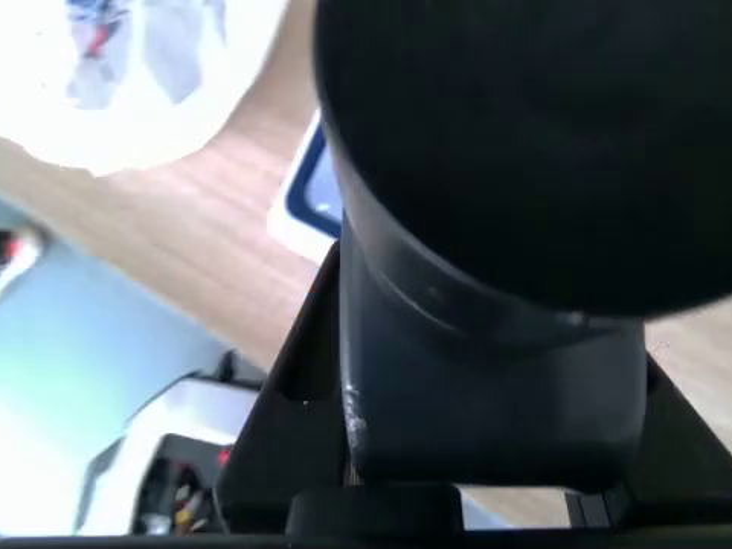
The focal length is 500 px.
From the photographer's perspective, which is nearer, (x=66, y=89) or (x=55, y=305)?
(x=66, y=89)

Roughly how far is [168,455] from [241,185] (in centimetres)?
79.0

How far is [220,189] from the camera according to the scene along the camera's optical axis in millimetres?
389

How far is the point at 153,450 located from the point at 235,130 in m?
0.820

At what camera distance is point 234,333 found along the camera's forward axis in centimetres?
37.0

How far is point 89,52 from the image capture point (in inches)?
16.99

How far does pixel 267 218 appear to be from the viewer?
0.375 meters

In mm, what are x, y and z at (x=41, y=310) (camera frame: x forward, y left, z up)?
(1232, 766, -85)

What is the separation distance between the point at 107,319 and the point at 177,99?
3.213 feet

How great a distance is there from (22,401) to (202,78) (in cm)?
119.2

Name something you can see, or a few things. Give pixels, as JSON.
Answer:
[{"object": "black cap", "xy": [583, 138]}]

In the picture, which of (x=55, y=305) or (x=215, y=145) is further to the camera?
(x=55, y=305)

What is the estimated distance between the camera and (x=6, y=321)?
1255 millimetres

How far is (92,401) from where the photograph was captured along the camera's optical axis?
1222 mm

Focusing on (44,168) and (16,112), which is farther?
(44,168)

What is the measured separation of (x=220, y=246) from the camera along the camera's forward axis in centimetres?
38.3

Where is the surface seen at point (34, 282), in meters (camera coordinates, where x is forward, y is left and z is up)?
(1.245, 0.792, -0.020)

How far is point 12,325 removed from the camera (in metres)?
1.250
